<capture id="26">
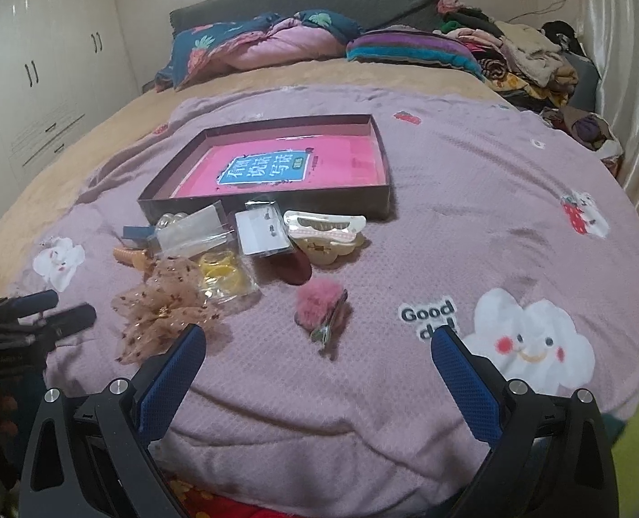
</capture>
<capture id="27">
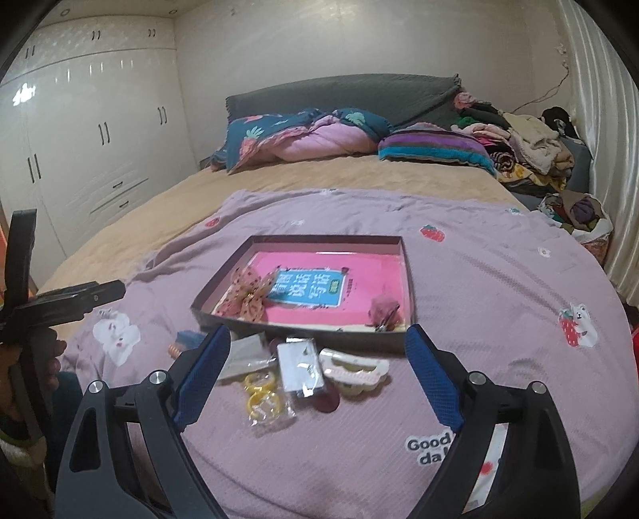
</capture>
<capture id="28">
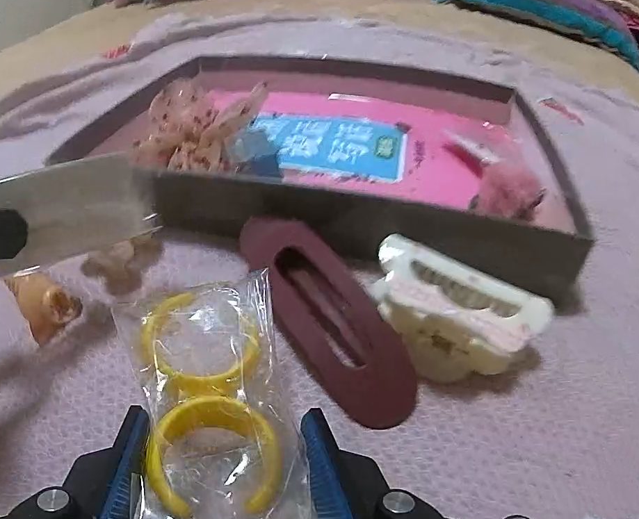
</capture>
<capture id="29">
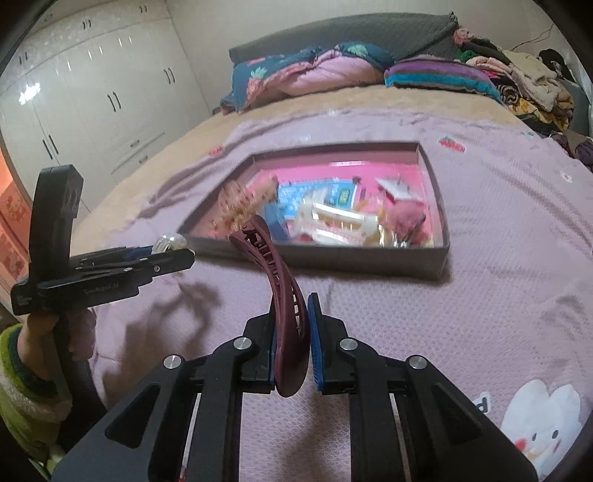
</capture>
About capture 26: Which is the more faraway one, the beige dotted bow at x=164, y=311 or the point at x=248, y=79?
I'd go with the point at x=248, y=79.
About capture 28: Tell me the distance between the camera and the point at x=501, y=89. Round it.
It's about 34 cm away.
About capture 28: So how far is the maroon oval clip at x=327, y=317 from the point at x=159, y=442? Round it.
Best guess: 9 cm.
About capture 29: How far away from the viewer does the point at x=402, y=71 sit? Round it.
Roughly 78 cm.
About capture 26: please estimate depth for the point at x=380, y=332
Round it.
Maybe 20 cm.
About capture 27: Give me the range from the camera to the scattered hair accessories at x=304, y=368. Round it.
It's 24 cm away.
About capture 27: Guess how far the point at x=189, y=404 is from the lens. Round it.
Around 7 cm.
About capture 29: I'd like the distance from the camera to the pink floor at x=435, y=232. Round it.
Around 19 cm.
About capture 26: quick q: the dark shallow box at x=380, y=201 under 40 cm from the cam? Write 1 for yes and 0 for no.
1
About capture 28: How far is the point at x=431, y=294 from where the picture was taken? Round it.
The camera is 16 cm from the point at x=431, y=294.
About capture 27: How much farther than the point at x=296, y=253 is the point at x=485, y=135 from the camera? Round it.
Around 66 cm deeper.
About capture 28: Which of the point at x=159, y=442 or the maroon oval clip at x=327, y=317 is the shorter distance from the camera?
That's the point at x=159, y=442.
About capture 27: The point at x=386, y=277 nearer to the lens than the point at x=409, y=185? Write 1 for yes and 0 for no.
1
